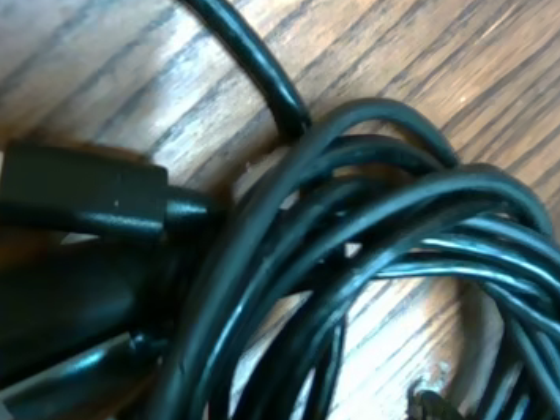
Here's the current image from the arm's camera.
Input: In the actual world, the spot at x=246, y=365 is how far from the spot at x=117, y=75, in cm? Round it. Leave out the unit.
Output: 6
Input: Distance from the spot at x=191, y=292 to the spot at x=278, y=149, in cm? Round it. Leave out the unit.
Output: 3
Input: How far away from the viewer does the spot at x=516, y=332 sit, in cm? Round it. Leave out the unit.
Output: 12
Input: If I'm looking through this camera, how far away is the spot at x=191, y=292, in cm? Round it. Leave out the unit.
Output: 8
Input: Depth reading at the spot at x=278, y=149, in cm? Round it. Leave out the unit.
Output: 10
